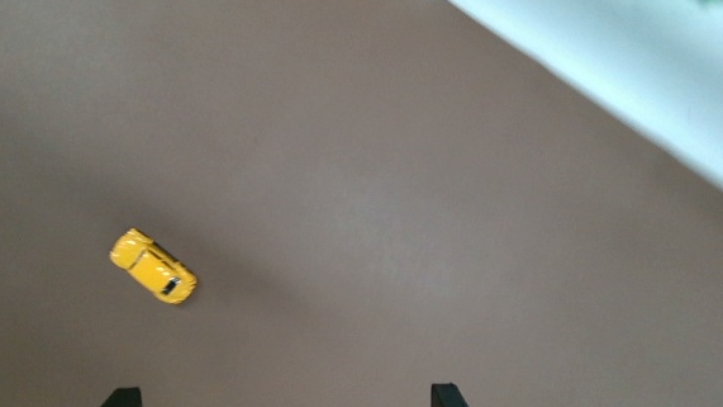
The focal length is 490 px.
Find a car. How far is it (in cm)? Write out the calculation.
Pixel: (153, 268)
Edge pixels: (118, 239), (189, 296)
Span in pixels = sqrt((189 - 118)^2 + (296 - 239)^2) = 91 px
Physical span ≈ 10.8 cm
Depth = focal length * physical span / span in pixels = 490 * 10.8 / 91 = 58.2 cm
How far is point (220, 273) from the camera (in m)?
0.606
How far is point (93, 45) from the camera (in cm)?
61.4
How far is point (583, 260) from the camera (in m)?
0.608
